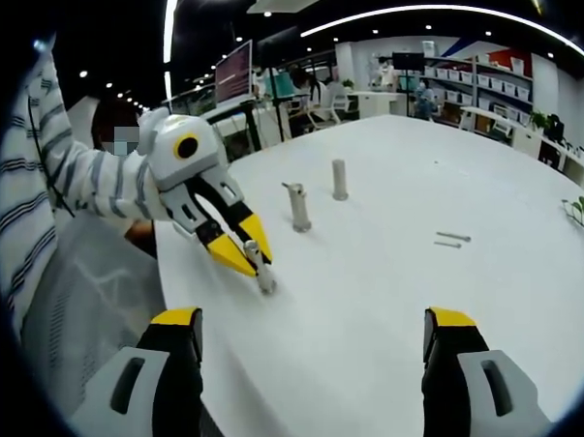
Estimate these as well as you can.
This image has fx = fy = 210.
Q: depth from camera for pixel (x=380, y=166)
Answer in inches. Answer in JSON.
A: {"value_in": 16.2}
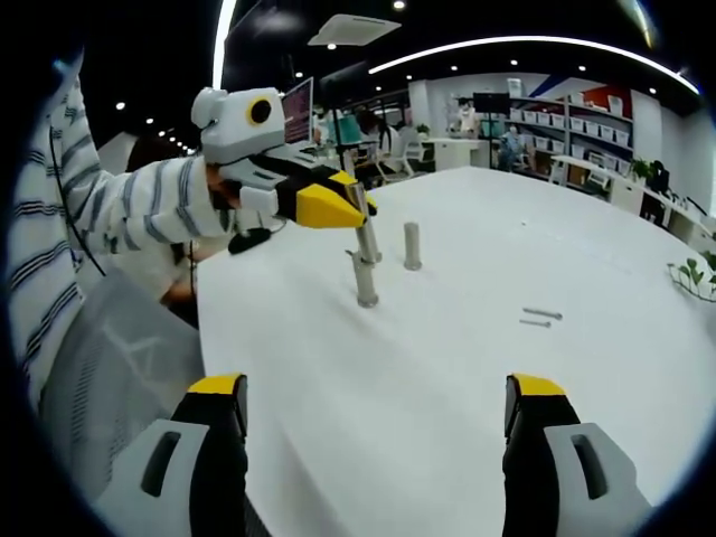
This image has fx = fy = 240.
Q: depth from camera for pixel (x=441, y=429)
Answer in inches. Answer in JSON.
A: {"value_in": 5.9}
